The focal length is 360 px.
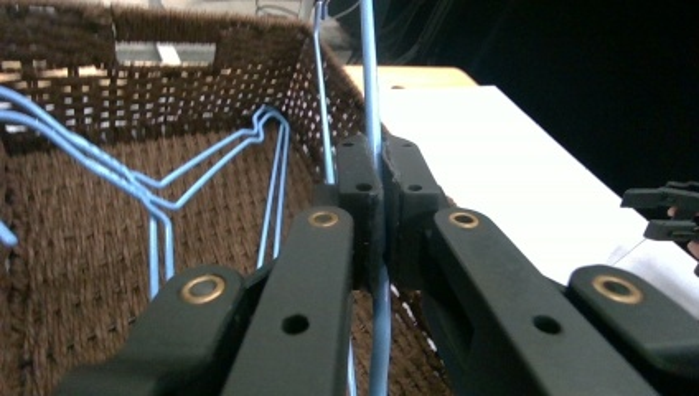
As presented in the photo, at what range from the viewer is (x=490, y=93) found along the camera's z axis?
73.6 cm

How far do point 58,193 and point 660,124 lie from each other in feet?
4.38

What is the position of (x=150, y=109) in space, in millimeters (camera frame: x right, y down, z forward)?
(-186, -83, 333)

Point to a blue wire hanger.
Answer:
[368, 99]

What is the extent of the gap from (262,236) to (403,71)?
50.6 cm

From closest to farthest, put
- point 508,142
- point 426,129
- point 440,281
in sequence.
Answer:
point 440,281
point 426,129
point 508,142

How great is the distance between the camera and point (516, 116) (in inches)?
27.57

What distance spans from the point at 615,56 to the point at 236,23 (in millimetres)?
1187

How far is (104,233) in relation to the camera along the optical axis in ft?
0.87

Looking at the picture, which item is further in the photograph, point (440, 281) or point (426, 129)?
point (426, 129)

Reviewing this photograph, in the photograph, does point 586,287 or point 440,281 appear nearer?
point 586,287

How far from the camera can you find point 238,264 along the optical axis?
286mm

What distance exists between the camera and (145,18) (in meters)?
0.27

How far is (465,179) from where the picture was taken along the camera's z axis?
49.3 centimetres

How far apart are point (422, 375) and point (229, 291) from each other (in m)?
0.27

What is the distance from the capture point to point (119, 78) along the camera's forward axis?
29.7cm

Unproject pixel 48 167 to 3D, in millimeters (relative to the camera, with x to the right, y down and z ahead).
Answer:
(-239, -24, 281)

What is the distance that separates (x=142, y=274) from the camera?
25.5 centimetres
